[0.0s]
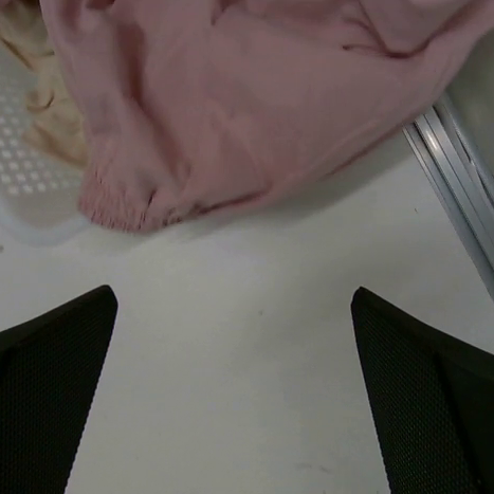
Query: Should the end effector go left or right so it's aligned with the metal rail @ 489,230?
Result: I'd say right.
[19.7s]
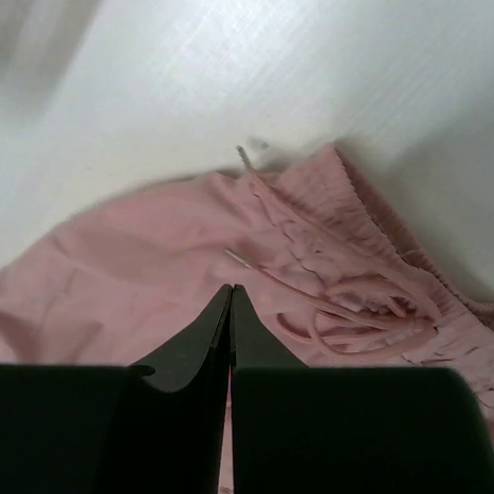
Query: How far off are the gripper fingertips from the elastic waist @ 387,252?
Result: I estimate 9.6 cm.
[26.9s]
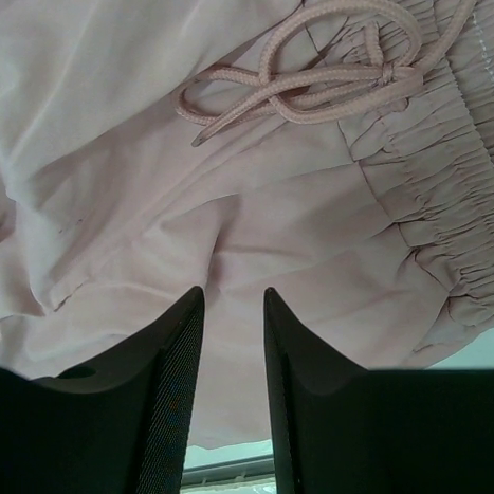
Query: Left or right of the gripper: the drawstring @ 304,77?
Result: Right, I think.
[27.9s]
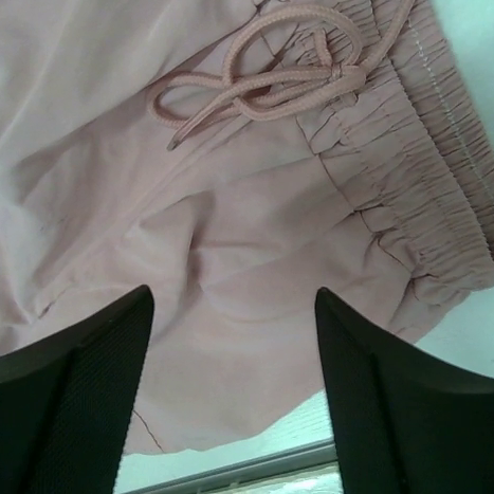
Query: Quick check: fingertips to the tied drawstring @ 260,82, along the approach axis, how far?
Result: 8.4 cm more.
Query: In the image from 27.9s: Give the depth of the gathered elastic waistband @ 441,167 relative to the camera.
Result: About 18.1 cm from the camera.
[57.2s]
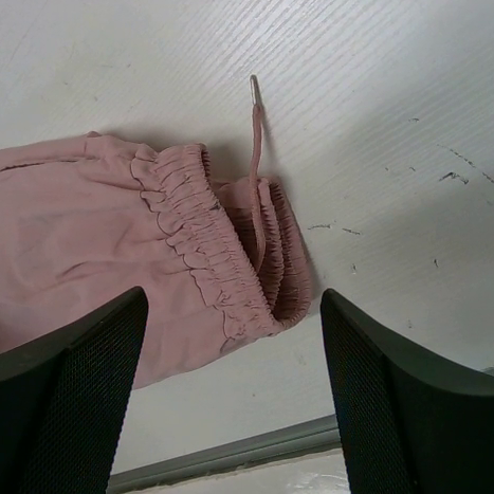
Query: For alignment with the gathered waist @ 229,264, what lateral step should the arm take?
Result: Probably 0.7 cm left.
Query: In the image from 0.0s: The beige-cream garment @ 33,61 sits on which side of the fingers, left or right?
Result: Left.
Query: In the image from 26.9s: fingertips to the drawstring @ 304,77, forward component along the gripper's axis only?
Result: Close to 6.8 cm.
